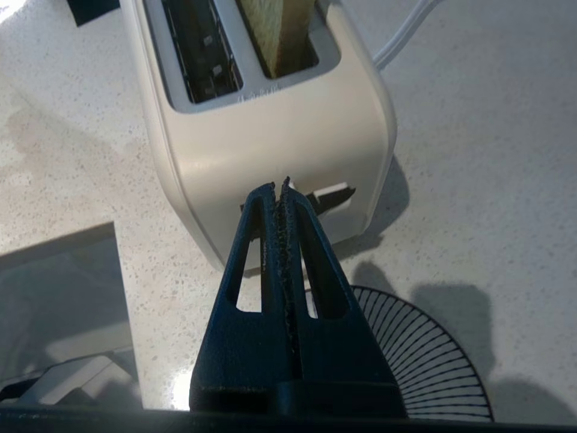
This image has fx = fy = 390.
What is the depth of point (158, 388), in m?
0.31
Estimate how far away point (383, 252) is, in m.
0.33
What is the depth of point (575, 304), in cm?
29.6
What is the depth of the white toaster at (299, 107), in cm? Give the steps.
Actual span ≈ 12.1 cm
Opposite edges: (149, 138), (385, 90)
Span in the image = √((385 - 149)² + (138 - 90)²) = 241 px
Distance = focal length · actual span / span in the image = 390 · 12.1 / 241 = 19.6 cm
